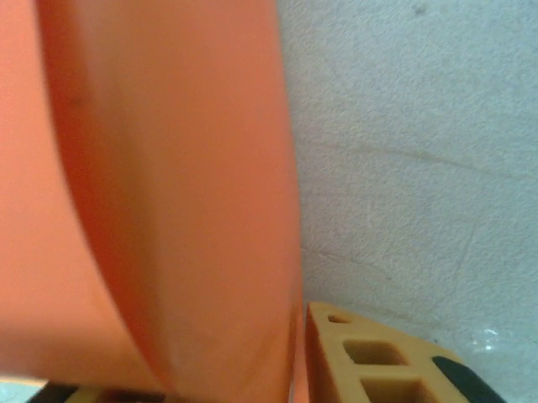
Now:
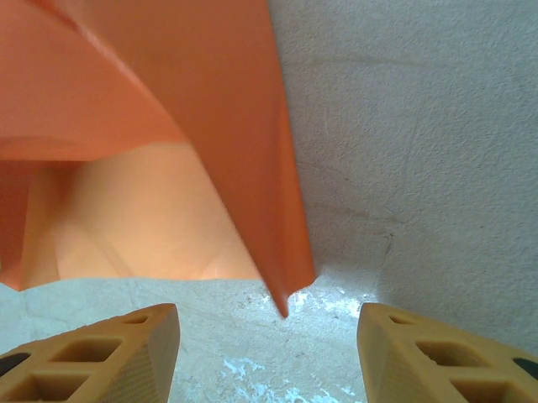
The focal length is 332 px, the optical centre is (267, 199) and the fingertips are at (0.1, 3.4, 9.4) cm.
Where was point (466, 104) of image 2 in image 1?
[528, 218]
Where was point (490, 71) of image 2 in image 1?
out of view
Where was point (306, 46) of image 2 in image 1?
[352, 130]
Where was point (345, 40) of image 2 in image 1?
[400, 132]
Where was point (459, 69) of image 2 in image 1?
[524, 182]
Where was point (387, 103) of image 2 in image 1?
[442, 205]
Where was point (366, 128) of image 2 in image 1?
[417, 227]
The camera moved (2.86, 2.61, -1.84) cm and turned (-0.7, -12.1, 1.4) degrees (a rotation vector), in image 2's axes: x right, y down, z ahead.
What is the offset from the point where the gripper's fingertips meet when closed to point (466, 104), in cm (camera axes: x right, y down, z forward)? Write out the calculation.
In image 1: (528, 218)
Lens distortion: small
Corrected for the turn = (528, 218) rotated by (0.7, 12.1, -1.4) degrees = (667, 209)
Shift in x = 667 - 466 = 201 px
Pixels from centre = 667 - 267 = 400 px
Depth = (focal length · move right - pixels from centre · move ahead) / shift = (332 · 2.86 - 400 · (-1.84)) / 201 = (949.52 - (-736)) / 201 = 1685.52 / 201 = 8.4 cm
Right of the camera = (x - centre x) · depth / focal length = (466 - 267) · 8.4 / 332 = 5.0 cm
Down from the camera = (y - centre y) · depth / focal length = (104 - 199) · 8.4 / 332 = -2.4 cm
Offset = (right, down, depth) - fingertips = (5.0, -2.4, 8.4) - (0.1, 3.4, 9.4) = (4.9, -5.8, -1.0) cm
Between the fingers? no
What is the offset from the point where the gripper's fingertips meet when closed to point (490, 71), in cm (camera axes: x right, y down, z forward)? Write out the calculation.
In image 1: out of view, so can't triangulate
Estimated depth ≈ 8.0 cm
Right of the camera = (x - centre x) · depth / focal length = (490 - 267) · 8.0 / 332 = 5.4 cm
Down from the camera = (y - centre y) · depth / focal length = (71 - 199) · 8.0 / 332 = -3.1 cm
Offset = (right, down, depth) - fingertips = (5.4, -3.1, 8.0) - (0.1, 3.4, 9.4) = (5.3, -6.5, -1.4) cm
Between the fingers? no
